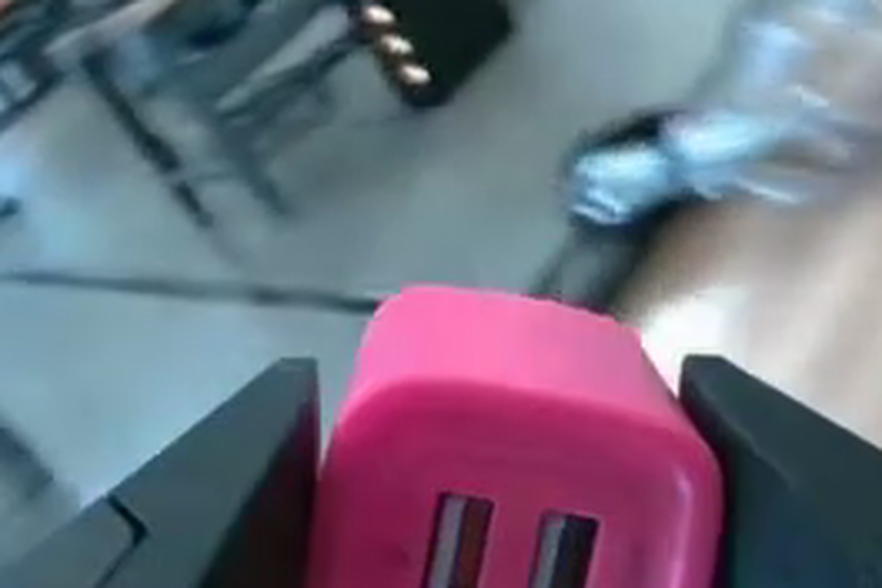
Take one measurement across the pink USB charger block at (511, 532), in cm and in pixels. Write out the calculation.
Physical span ~ 3.3 cm
Edges: (320, 494), (709, 572)
Span in the image = sqrt((709 - 320)**2 + (572 - 494)**2) = 397 px
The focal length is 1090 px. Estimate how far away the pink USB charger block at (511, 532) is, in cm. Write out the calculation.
Distance from the camera = focal length * physical span / span in the image = 1090 * 3.3 / 397 = 9.1 cm
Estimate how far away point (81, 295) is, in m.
3.768
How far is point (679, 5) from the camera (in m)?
3.145
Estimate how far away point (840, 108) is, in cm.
53.3
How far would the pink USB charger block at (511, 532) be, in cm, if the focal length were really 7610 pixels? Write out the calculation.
Distance from the camera = focal length * physical span / span in the image = 7610 * 3.3 / 397 = 63.3 cm
